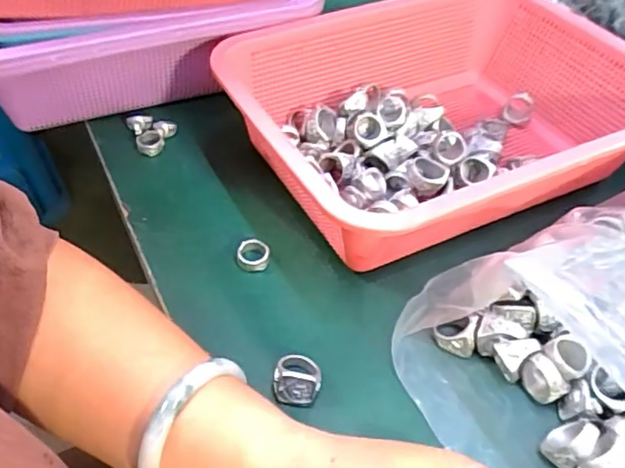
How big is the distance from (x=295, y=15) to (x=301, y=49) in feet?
0.09

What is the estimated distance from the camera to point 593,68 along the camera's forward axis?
1.654 ft

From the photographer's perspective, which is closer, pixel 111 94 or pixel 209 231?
pixel 209 231

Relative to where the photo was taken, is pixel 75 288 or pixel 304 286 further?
pixel 304 286

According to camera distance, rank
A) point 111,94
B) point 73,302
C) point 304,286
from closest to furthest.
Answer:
point 73,302, point 304,286, point 111,94

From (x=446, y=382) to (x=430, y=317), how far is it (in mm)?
39

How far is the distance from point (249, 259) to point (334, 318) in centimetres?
7.2

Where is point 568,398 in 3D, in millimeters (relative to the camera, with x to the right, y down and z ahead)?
(142, 93, 344)

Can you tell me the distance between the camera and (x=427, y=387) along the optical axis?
35.3 centimetres

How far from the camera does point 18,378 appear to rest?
0.26 m

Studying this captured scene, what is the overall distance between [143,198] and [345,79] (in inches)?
7.99

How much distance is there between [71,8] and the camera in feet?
1.38

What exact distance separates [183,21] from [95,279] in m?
0.24

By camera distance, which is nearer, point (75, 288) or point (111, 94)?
point (75, 288)

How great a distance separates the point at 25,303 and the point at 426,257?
10.64 inches

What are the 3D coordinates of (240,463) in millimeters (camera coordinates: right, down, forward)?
(-29, 90, 226)

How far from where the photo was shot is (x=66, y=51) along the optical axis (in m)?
0.41

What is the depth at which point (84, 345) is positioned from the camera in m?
0.26

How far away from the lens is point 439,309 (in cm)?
36.4

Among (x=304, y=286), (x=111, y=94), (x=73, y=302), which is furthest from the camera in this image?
(x=111, y=94)

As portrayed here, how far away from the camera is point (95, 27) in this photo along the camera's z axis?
0.42m

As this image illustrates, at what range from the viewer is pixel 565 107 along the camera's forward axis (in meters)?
0.52

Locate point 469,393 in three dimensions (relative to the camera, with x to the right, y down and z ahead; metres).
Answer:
(0.091, 0.095, 0.355)
